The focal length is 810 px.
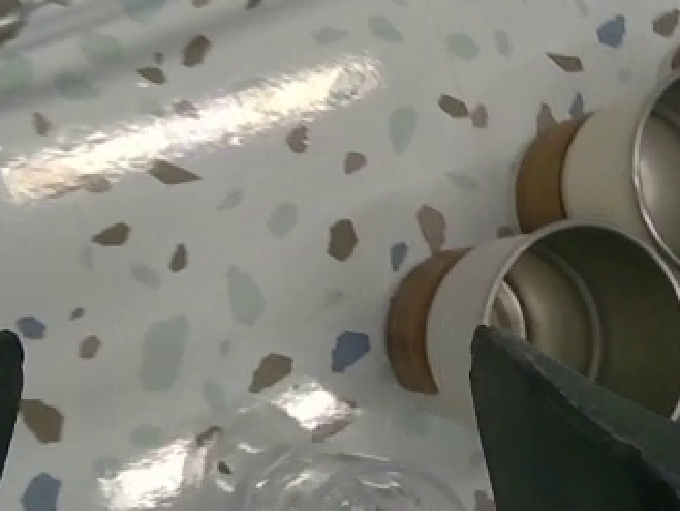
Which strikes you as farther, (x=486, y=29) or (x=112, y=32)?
(x=486, y=29)

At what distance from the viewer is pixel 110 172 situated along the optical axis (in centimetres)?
28.3

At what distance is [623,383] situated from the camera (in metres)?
0.286

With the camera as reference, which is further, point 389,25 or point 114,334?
point 389,25

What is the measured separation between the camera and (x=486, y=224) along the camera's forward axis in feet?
1.104

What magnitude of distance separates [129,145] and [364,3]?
0.113 meters

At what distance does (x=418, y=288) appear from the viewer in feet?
0.959

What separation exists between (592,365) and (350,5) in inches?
6.55

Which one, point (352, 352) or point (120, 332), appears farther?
point (352, 352)

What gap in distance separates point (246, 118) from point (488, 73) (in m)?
0.109

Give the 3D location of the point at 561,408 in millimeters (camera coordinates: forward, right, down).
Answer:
(106, 28, 19)

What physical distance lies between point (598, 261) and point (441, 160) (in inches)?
3.18

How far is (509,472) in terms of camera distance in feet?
0.420

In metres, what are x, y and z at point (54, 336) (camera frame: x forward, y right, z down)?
(0.273, -0.098, 0.028)

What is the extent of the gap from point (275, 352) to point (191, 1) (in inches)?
5.35

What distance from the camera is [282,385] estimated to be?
301mm

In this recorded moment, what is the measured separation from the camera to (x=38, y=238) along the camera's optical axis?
27.3 centimetres

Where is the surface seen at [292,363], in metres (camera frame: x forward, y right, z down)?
(0.304, -0.018, 0.040)

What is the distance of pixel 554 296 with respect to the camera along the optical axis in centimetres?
30.7

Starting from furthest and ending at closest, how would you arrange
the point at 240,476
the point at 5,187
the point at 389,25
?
the point at 389,25
the point at 240,476
the point at 5,187

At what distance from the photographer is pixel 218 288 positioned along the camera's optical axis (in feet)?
0.967

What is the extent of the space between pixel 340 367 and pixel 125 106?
12.6cm

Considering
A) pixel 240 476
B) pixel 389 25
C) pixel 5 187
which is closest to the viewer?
pixel 5 187
